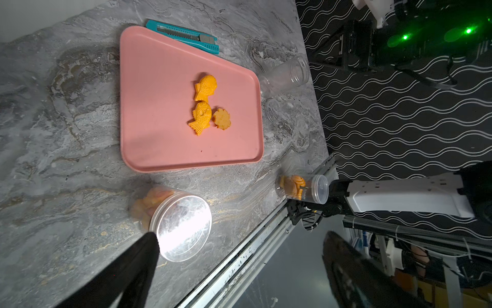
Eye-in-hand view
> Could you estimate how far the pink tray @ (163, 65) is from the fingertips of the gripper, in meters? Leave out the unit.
0.308
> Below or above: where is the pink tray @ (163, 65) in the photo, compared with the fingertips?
above
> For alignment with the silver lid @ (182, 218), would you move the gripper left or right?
left
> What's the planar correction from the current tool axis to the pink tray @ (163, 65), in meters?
0.138 left, then 0.069 up
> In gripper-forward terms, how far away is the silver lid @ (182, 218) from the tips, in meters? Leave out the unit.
0.064
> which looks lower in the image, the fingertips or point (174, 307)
point (174, 307)
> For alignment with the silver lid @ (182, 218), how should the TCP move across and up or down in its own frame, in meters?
0.062 left, then 0.055 down
